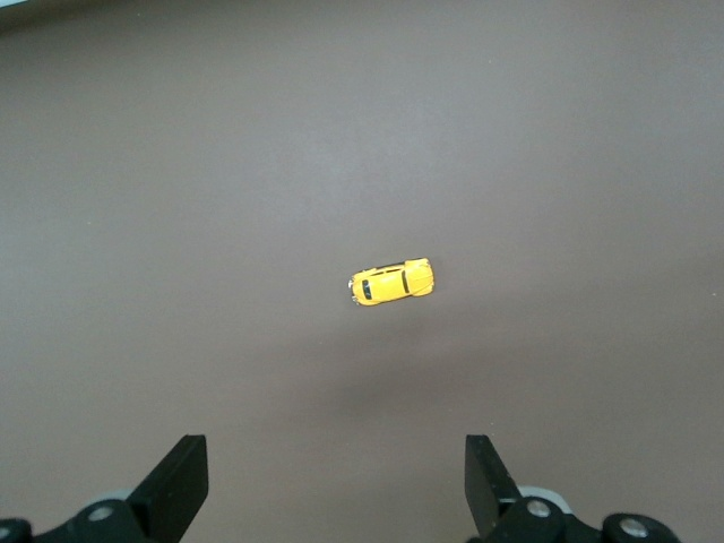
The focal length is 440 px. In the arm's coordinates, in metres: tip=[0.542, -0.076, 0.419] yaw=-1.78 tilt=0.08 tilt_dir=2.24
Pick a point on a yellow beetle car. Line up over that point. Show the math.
Yellow beetle car: at (393, 282)
Spot straight below the gripper: (372, 280)
Offset right in the picture ≈ 0.026 m
Offset up in the picture ≈ -0.003 m
Picture right, in the arm's axes = (cos(yaw), sin(yaw)) = (cos(-1.78), sin(-1.78)) = (-0.208, -0.978)
Picture up, in the arm's axes = (-sin(yaw), cos(yaw)) = (0.978, -0.208)
Move = offset right × picture right + offset up × picture up = 0.026 × (-0.208, -0.978) + (-0.003) × (0.978, -0.208) = (-0.008, -0.025) m
Target = tip + move = (0.542, -0.076) + (-0.008, -0.025) = (0.534, -0.101) m
Distance to move = √((-0.008)² + (-0.025)²) = 0.026 m
Lined up before the move (within 0.02 m)? 0.026 ≥ 0.02, so no
